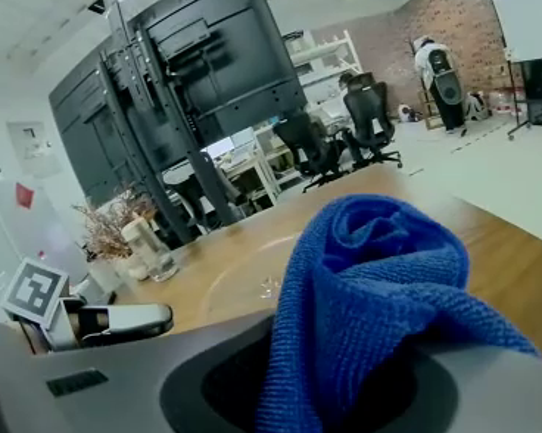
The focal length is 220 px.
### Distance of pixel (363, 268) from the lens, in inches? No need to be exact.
4 inches

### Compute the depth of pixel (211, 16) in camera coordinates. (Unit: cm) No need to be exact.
68 centimeters

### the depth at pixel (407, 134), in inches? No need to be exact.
127 inches

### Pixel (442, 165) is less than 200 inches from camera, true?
yes

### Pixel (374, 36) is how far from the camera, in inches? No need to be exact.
119 inches

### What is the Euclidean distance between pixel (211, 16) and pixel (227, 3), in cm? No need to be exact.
8 centimeters

